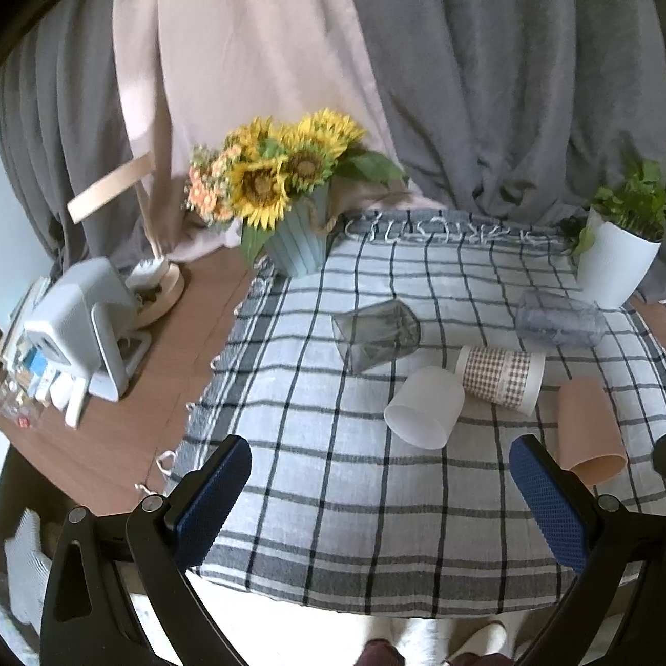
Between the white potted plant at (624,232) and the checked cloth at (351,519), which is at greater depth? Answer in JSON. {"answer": "white potted plant"}
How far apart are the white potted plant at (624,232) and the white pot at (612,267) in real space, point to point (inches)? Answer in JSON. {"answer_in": 2.7}
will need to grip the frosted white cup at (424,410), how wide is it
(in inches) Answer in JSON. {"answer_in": 2.5}
